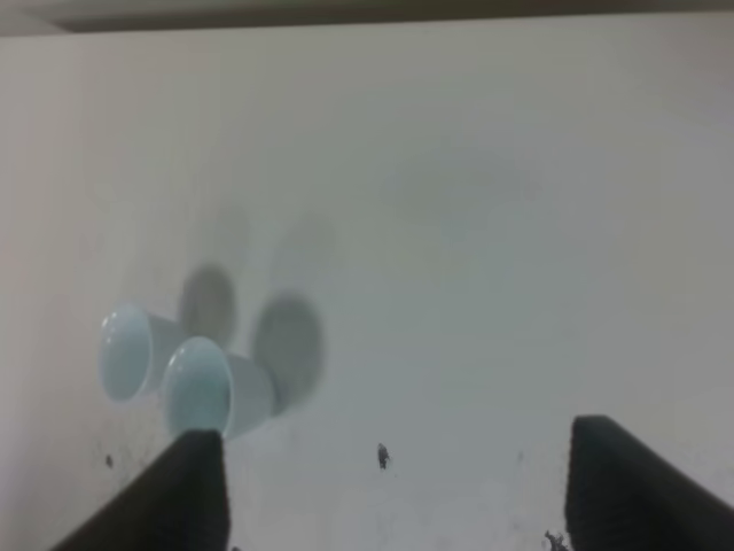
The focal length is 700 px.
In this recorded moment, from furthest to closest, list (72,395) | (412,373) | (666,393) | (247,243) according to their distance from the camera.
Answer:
(72,395), (247,243), (412,373), (666,393)

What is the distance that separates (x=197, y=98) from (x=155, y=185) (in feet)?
0.207

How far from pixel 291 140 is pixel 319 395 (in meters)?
0.132

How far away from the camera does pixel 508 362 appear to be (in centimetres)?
26.9

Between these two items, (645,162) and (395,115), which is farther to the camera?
(395,115)

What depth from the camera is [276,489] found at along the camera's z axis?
34.6 cm

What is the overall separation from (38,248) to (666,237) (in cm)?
46.9

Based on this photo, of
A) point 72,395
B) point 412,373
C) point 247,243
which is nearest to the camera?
point 412,373

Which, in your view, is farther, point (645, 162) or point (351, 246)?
point (351, 246)

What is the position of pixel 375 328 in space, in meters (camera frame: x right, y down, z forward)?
(0.003, 0.023, 0.314)

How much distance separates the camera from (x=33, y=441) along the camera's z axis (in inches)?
20.39

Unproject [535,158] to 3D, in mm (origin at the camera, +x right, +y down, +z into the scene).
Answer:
(64, -45, 270)

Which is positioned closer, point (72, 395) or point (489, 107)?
point (489, 107)

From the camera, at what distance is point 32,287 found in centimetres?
54.3

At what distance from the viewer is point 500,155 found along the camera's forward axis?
280 mm

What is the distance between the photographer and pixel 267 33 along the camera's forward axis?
1.261ft

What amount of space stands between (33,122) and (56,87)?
0.041m

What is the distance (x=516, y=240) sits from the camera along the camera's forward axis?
0.891 feet

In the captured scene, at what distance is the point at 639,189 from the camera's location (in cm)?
24.2

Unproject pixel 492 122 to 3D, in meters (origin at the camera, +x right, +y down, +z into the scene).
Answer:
(0.050, -0.063, 0.284)

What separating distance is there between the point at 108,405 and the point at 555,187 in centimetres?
32.8

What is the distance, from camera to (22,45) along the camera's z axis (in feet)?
1.966

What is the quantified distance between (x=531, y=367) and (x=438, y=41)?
5.76 inches
